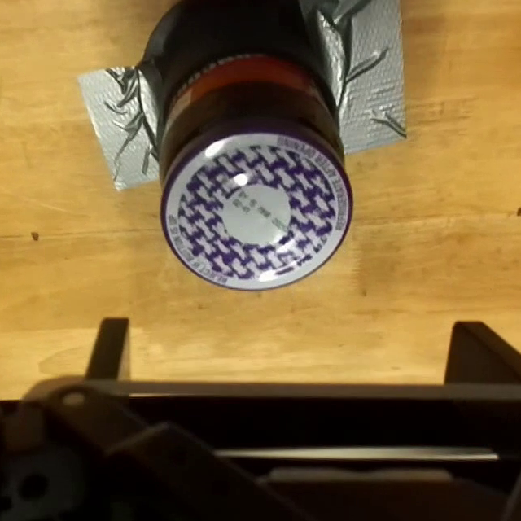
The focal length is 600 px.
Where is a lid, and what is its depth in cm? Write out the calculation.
Location: (256, 202)
Endpoints: (163, 211), (351, 211)
Apparent size = 351 - 163 = 188 px
Physical size ≈ 6.4 cm
Depth = focal length · physical size / apparent size = 600 · 6.4 / 188 = 20.4 cm
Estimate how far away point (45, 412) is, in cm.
11.1
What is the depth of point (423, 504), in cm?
9.0
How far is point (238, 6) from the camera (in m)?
0.273
